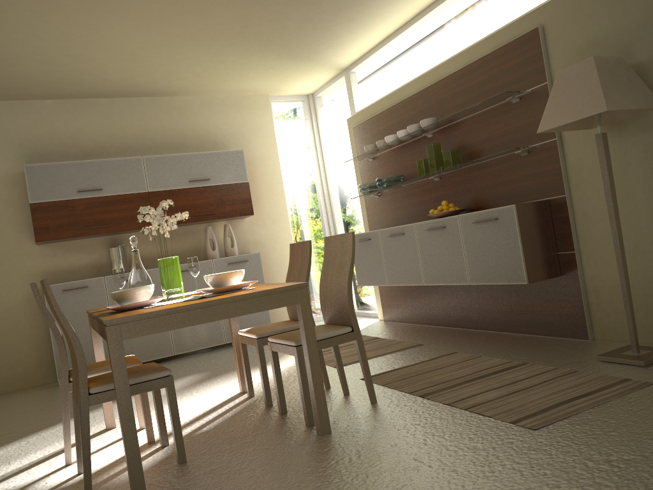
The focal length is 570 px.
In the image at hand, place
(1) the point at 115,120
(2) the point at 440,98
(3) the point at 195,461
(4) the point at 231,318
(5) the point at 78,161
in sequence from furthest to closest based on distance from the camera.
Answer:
(1) the point at 115,120 → (5) the point at 78,161 → (2) the point at 440,98 → (4) the point at 231,318 → (3) the point at 195,461

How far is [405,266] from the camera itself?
5307 millimetres

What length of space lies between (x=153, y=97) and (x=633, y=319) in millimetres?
5462

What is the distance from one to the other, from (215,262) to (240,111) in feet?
6.47

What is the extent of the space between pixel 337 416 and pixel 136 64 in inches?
160

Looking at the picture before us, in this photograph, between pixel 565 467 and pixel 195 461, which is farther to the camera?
pixel 195 461

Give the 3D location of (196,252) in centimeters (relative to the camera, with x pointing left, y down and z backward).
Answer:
(153, 9, -668)

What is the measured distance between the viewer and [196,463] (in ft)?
9.17

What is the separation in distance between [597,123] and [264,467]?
8.89 feet

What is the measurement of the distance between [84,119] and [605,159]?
5.28 meters

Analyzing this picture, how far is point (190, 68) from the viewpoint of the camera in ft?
19.2

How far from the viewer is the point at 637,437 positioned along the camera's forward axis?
2272mm

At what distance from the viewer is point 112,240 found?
6.28m

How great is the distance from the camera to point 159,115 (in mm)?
6606

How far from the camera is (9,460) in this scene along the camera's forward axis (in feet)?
11.0

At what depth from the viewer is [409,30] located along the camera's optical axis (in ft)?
18.2

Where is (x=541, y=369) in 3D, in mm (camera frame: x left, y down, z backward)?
(-1312, 762, -3457)

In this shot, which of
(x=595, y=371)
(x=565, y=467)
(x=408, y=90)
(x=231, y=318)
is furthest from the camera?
(x=408, y=90)

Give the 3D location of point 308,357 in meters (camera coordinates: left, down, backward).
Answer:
(0.09, 0.58, -2.90)

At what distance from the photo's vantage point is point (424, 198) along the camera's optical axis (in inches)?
215

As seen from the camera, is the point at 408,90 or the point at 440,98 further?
the point at 408,90

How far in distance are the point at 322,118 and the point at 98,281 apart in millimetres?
3459

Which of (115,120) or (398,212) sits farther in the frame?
(115,120)
